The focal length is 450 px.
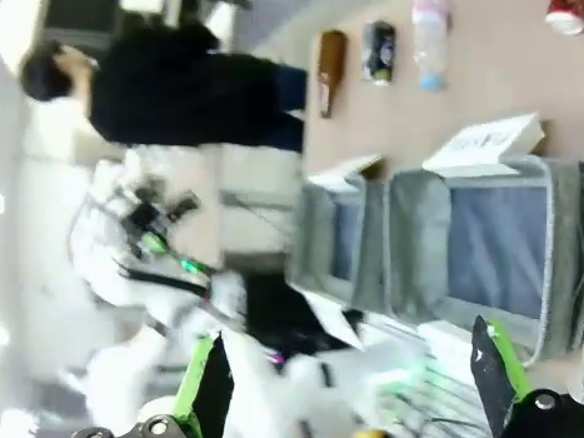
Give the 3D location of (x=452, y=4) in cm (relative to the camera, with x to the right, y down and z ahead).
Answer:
(24.8, -34.5, 64.5)

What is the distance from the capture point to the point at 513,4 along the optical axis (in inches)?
20.94

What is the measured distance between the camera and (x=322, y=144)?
3.415ft

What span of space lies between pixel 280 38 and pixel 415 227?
3326 millimetres

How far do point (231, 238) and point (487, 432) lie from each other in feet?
7.613

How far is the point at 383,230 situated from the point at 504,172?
264 millimetres

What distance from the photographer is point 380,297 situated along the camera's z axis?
0.706 metres

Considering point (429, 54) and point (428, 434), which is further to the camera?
point (428, 434)

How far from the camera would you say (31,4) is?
4350 millimetres

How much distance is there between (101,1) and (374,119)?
17.425 feet

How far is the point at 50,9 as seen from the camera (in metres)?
4.630

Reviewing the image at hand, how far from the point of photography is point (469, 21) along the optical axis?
2.012 ft

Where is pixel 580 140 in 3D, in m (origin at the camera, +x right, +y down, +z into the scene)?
(0.330, -0.093, 0.449)

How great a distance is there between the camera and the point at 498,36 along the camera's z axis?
1.847 feet

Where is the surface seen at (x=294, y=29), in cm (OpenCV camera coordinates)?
(0.0, -147.9, 338.0)

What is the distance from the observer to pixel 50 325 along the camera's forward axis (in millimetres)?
3784

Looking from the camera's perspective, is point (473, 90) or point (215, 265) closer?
point (473, 90)

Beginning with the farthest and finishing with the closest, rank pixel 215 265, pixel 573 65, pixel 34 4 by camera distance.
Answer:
pixel 34 4, pixel 215 265, pixel 573 65

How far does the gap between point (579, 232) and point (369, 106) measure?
527mm

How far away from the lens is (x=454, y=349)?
0.525 m

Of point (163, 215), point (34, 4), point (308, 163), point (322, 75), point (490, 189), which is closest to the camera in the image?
point (490, 189)

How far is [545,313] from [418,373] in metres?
0.548

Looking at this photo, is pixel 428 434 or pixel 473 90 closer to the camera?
pixel 473 90
